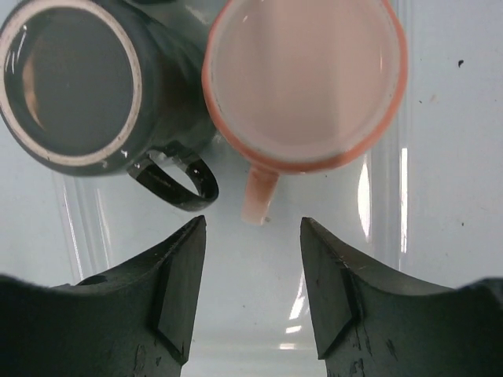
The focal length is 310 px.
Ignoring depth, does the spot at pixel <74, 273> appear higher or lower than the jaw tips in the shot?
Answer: lower
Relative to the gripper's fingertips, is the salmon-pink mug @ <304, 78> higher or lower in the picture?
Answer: higher
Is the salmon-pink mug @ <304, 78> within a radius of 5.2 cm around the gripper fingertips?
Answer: no
